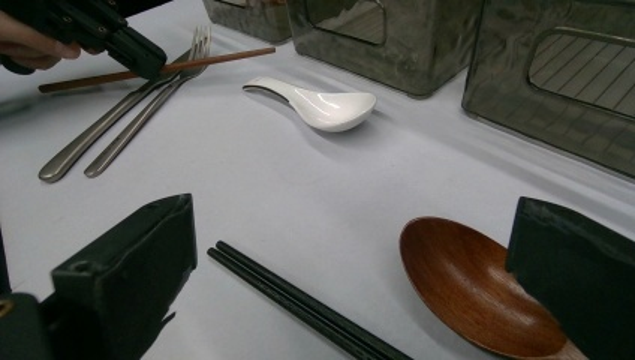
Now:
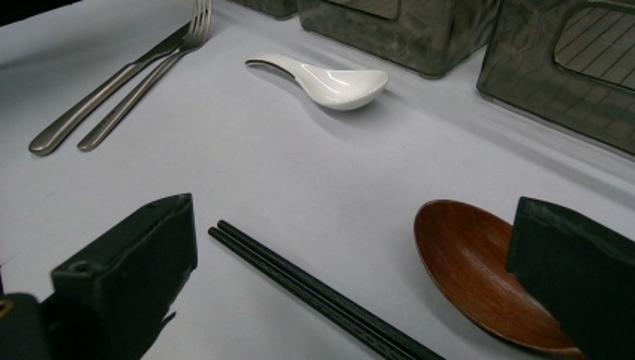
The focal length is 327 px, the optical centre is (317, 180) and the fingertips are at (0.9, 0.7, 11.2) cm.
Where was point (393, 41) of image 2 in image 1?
[381, 63]
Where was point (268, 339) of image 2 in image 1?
[264, 354]
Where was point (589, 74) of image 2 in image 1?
[564, 94]
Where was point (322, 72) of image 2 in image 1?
[314, 96]
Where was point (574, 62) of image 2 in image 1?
[550, 83]
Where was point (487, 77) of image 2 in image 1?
[470, 97]
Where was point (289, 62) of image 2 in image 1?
[283, 86]
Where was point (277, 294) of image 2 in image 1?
[272, 311]
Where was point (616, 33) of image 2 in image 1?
[586, 57]
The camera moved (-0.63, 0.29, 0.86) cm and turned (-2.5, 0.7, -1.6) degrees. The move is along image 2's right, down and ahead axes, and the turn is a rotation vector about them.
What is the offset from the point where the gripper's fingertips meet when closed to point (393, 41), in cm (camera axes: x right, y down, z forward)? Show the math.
In image 1: (381, 63)
Lens distortion: small
With the camera's turn undone = (381, 63) rotated by (2.5, -0.7, 1.6) degrees = (381, 49)
Shift in x = 381 - 393 = -12 px
Pixels from centre = 381 - 317 = 64 px
Depth = (focal length * move right - pixels from centre * move ahead) / shift = (327 * (-0.63) - 64 * 0.86) / (-12) = (-206.01 - 55.04) / (-12) = -261.05 / (-12) = 21.8 cm
Right of the camera = (x - centre x) * depth / focal length = (393 - 317) * 21.8 / 327 = 5.1 cm
Down from the camera = (y - centre y) * depth / focal length = (41 - 180) * 21.8 / 327 = -9.3 cm
Offset = (right, down, depth) - fingertips = (5.1, -9.3, 21.8) - (0.9, 0.7, 11.2) = (4.2, -10.0, 10.6) cm
Between the fingers? no
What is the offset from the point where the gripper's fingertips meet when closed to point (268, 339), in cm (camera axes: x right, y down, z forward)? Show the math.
In image 1: (264, 354)
Lens distortion: small, but the parallax is too slight for a reliable depth
Depth ≈ 12.3 cm
Right of the camera = (x - centre x) * depth / focal length = (268 - 317) * 12.3 / 327 = -1.8 cm
Down from the camera = (y - centre y) * depth / focal length = (339 - 180) * 12.3 / 327 = 6.0 cm
Offset = (right, down, depth) - fingertips = (-1.8, 6.0, 12.3) - (0.9, 0.7, 11.2) = (-2.7, 5.3, 1.1) cm
Between the fingers? no
